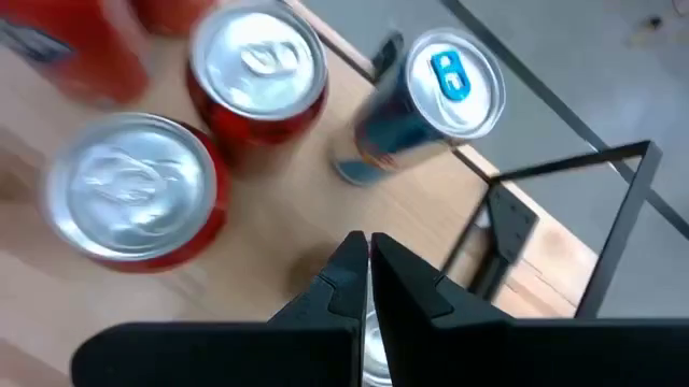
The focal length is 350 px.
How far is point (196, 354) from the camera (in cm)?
3.4
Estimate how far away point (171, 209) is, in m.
0.128
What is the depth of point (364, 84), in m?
0.297
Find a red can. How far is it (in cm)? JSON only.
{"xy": [78, 38], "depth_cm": 16.2}
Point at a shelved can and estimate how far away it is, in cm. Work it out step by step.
Position in the image: (256, 76)
Edge pixels: (201, 115), (321, 47)
Apparent size = sqrt((321 - 201)^2 + (115 - 47)^2) = 138 px
Real size: about 5.9 cm
Distance from the camera = focal length * real size / apparent size = 350 * 5.9 / 138 = 15.0 cm
